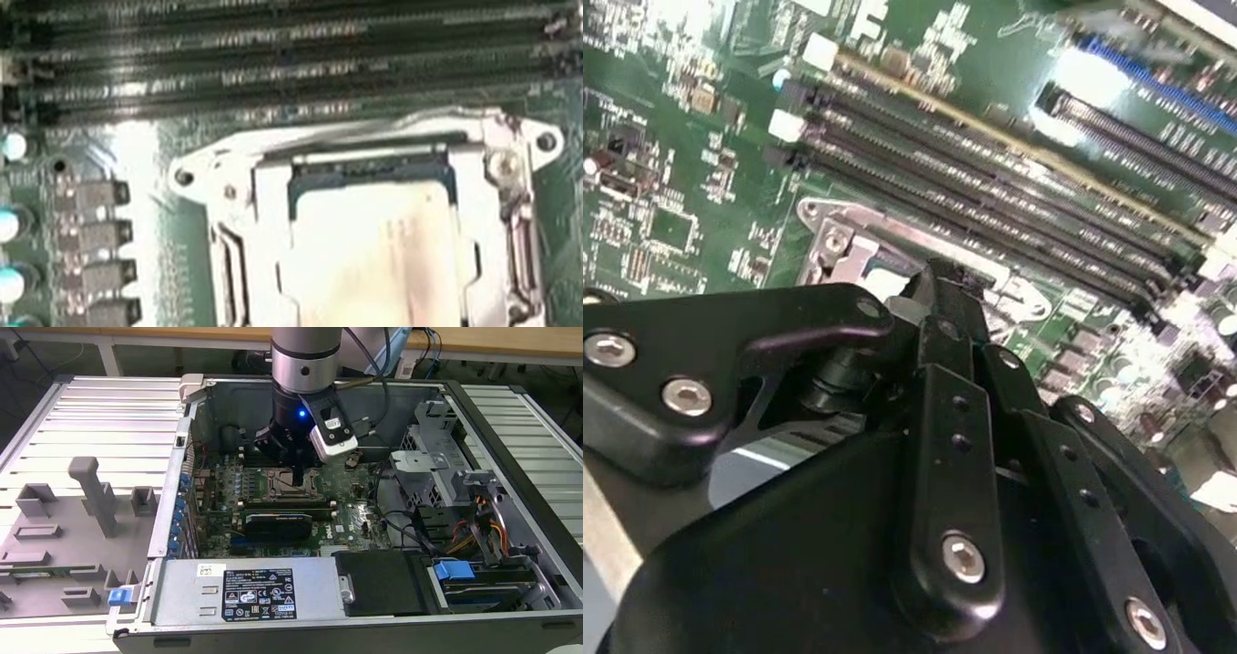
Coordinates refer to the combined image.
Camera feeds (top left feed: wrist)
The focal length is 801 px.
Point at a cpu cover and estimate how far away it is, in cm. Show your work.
Pixel: (262, 191)
Opposite edges: (213, 283), (537, 253)
Size in the image = sqrt((537 - 213)^2 + (283 - 253)^2) = 325 px
Real size: about 8.2 cm
Depth = focal length * real size / size in the image = 801 * 8.2 / 325 = 20.2 cm
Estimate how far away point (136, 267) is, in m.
0.205
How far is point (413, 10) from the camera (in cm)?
20.8
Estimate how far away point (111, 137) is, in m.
0.206
